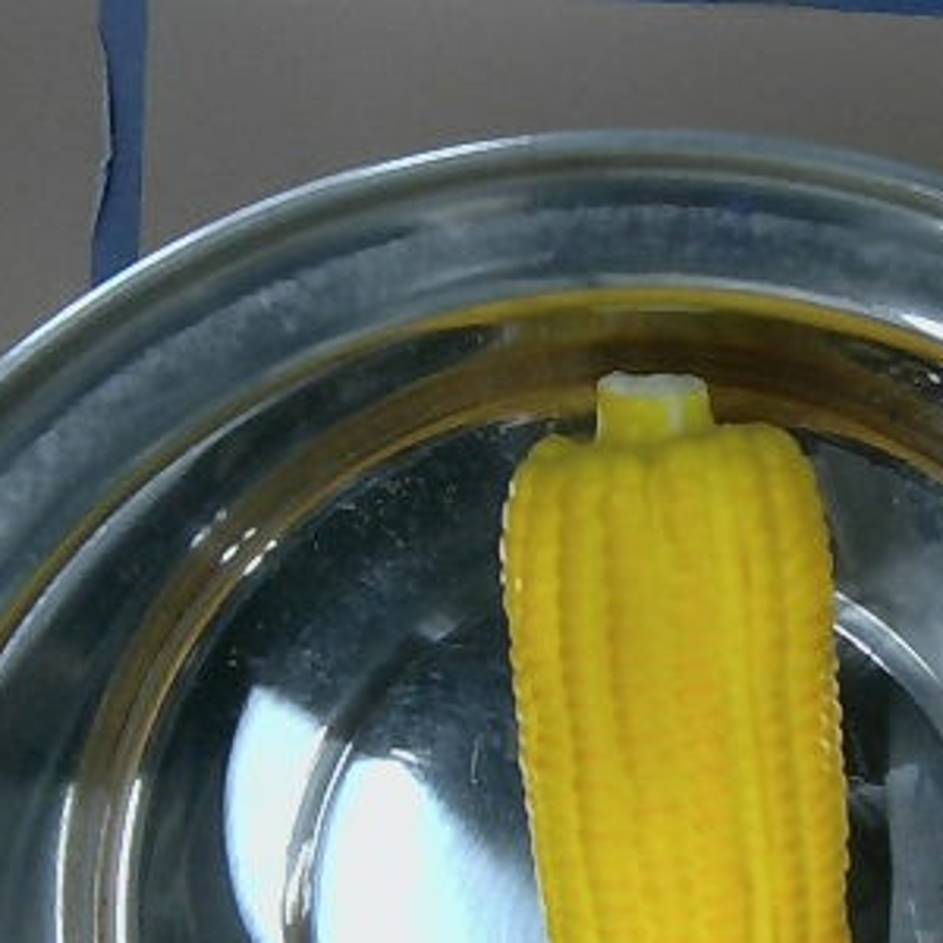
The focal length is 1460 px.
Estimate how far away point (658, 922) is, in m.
0.216
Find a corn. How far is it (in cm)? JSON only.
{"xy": [671, 589], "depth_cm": 21.2}
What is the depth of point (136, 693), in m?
0.230
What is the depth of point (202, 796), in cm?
25.4
